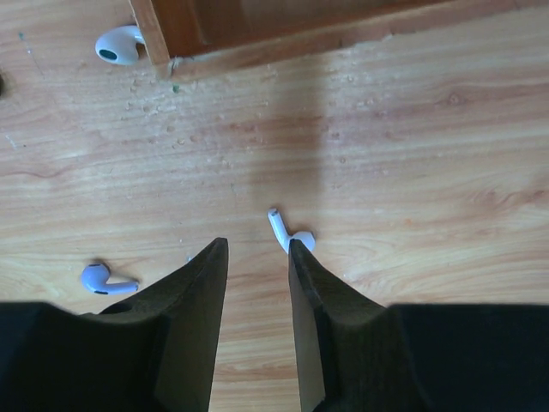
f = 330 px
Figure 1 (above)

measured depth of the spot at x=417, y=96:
5.8 inches
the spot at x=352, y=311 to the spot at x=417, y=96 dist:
4.4 inches
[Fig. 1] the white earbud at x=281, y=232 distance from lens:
7.2 inches
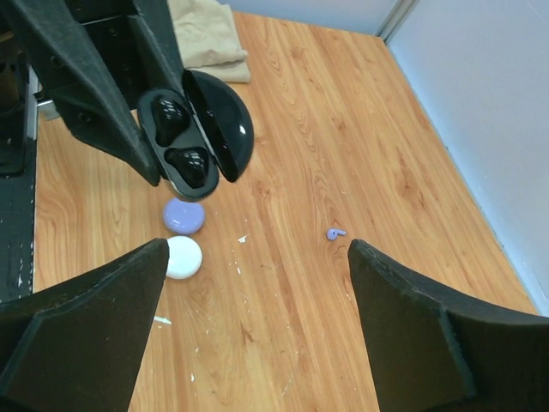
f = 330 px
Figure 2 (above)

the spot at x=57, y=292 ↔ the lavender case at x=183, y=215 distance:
12.4 inches
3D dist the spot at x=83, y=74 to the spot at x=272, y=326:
13.0 inches
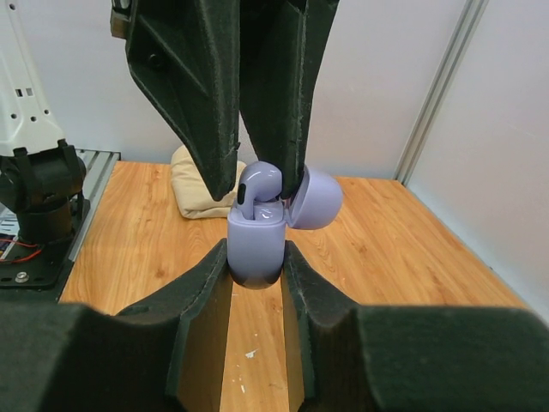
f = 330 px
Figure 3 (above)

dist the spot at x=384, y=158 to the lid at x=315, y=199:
33.3 inches
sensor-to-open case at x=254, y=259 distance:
4.4 inches
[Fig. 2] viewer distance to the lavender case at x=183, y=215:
15.7 inches
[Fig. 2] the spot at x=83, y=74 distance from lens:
5.4 inches
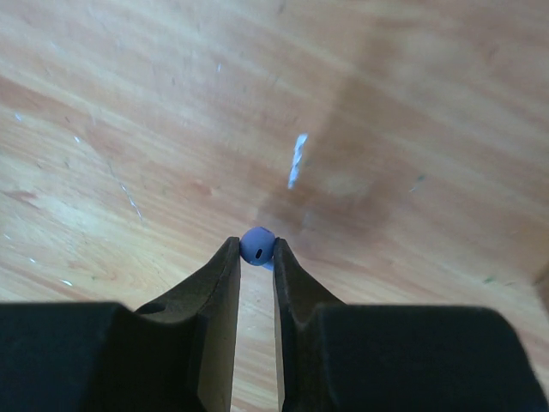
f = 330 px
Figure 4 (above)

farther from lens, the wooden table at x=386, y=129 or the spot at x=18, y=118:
the spot at x=18, y=118
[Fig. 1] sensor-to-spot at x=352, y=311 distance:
2.9 inches
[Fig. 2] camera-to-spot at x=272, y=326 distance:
15.3 inches
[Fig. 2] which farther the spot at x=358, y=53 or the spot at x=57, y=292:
the spot at x=358, y=53
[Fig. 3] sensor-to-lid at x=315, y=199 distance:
4.6 inches
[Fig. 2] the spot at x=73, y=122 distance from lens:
7.0 inches
